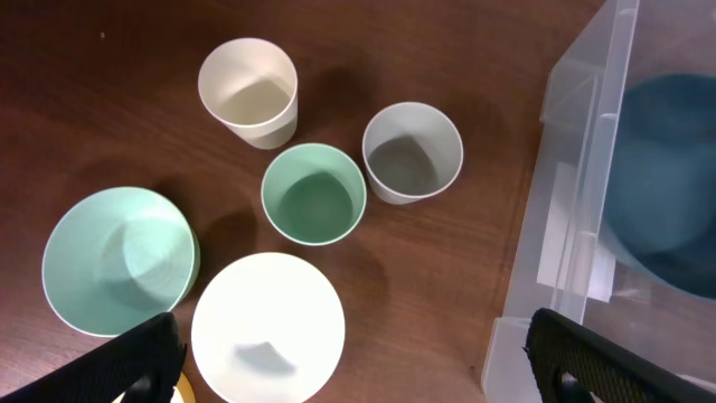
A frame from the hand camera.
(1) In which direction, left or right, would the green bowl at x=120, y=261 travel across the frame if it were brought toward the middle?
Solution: right
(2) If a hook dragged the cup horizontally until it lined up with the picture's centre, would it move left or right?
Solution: right
